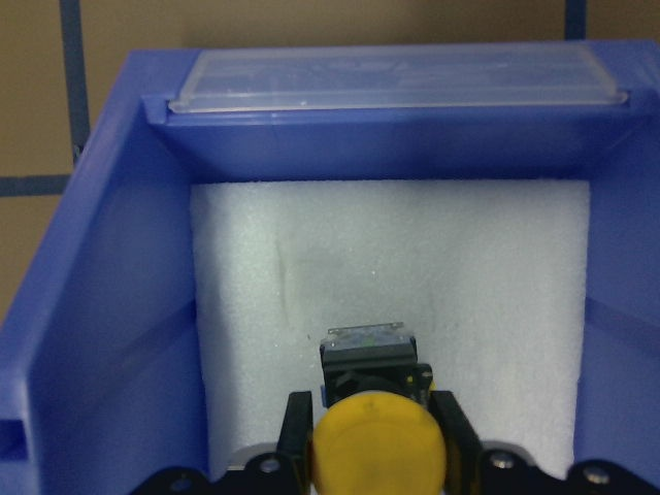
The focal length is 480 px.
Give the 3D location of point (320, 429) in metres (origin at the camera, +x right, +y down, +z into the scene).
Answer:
(-0.003, 0.049, 0.131)

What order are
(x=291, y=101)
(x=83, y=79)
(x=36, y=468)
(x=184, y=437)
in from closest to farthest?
(x=36, y=468)
(x=291, y=101)
(x=184, y=437)
(x=83, y=79)

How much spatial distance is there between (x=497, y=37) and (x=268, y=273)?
0.504 ft

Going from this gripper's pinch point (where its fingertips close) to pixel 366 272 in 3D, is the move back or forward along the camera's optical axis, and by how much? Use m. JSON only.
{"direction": "forward", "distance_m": 0.049}

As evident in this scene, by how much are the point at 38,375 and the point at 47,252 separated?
0.033 metres

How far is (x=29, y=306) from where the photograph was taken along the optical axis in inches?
4.54

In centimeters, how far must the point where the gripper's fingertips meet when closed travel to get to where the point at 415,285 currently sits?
6.9

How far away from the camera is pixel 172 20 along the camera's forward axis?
0.739ft

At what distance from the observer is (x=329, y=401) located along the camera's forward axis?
158 mm

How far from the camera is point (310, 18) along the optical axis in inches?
8.82

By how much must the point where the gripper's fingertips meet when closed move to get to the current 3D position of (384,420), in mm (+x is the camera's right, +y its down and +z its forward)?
(1, -11, -31)

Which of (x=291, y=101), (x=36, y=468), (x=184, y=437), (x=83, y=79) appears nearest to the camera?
(x=36, y=468)

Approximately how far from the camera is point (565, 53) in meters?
0.180

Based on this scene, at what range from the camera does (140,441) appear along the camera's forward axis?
0.161 m

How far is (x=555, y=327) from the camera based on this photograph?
0.691 feet

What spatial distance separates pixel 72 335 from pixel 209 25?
0.164 m

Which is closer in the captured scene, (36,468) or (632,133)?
(36,468)

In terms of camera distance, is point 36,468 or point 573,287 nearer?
point 36,468

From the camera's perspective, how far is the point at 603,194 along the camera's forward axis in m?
0.194

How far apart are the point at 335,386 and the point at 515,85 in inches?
4.83

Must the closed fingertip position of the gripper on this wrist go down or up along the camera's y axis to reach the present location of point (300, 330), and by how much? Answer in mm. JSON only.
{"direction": "up", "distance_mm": 21}

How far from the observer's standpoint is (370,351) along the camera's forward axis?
17.0 cm

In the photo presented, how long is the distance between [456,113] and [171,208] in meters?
0.113

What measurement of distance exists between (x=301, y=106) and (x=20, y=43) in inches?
6.28

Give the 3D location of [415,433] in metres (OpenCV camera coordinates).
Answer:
(0.022, 0.049, 0.128)

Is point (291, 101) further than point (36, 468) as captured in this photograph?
Yes

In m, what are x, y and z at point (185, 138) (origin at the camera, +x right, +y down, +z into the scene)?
(-0.055, -0.041, 0.177)
